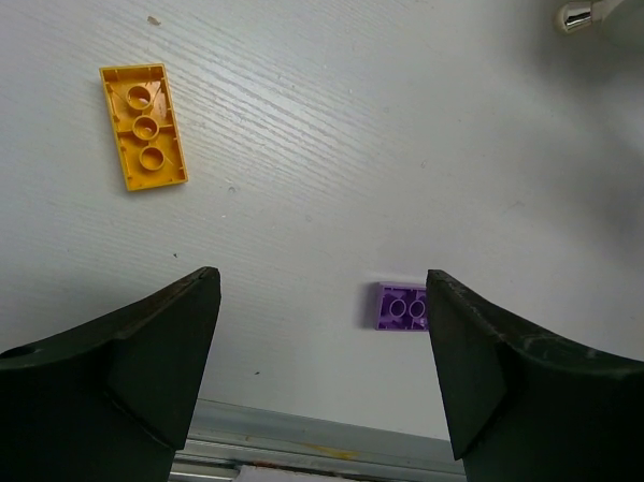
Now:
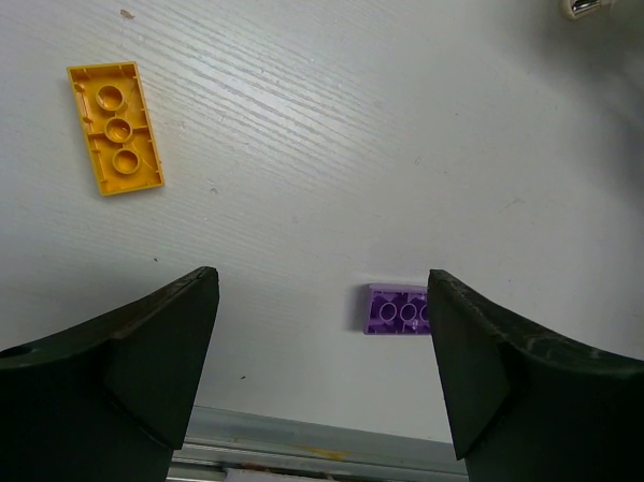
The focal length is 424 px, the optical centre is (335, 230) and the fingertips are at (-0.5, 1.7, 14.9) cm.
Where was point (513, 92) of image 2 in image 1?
[511, 101]
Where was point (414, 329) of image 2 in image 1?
[422, 325]
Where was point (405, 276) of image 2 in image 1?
[411, 275]
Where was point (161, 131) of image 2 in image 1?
[183, 131]
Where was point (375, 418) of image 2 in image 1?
[383, 415]
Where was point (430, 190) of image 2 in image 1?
[435, 192]
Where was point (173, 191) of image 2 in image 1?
[193, 189]
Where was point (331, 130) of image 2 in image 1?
[343, 133]
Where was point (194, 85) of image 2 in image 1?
[215, 88]
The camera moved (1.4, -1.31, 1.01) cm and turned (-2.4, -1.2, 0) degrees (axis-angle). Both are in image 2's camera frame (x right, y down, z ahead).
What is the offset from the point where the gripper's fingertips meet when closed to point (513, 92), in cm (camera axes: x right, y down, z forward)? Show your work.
Same point in image 1: (511, 101)
Lens distortion: small
With the camera's turn undone = (511, 101) rotated by (2.4, 1.2, 0) degrees = (524, 80)
Disparity in y = 80 - 92 = -12 px
Pixels from centre = 80 - 230 = -150 px
Depth = (focal length × move down - pixels from centre × move ahead) / disparity = (424 × (-1.31) - (-150) × 1.01) / (-12) = (-555.44 - (-151.5)) / (-12) = -403.94 / (-12) = 33.7 cm
Right of the camera ≈ 14.2 cm
Down from the camera ≈ -11.1 cm
Offset = (right, down, depth) - fingertips = (14.2, -11.1, 33.7) - (-0.5, 1.7, 14.9) = (14.7, -12.8, 18.8) cm
Between the fingers? no
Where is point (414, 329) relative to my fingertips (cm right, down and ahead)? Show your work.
Same point in image 1: (422, 325)
Lens distortion: small
With the camera's turn undone = (422, 325) rotated by (2.4, 1.2, 0) degrees = (431, 307)
Disparity in y = 307 - 329 = -22 px
Pixels from centre = 307 - 230 = 77 px
Depth = (focal length × move down - pixels from centre × move ahead) / disparity = (424 × (-1.31) - 77 × 1.01) / (-22) = (-555.44 - 77.77) / (-22) = -633.21 / (-22) = 28.8 cm
Right of the camera = (x - centre x) × depth / focal length = (414 - 335) × 28.8 / 424 = 5.4 cm
Down from the camera = (y - centre y) × depth / focal length = (329 - 230) × 28.8 / 424 = 6.7 cm
Offset = (right, down, depth) - fingertips = (5.4, 6.7, 28.8) - (-0.5, 1.7, 14.9) = (5.9, 5.0, 13.9) cm
Between the fingers? no
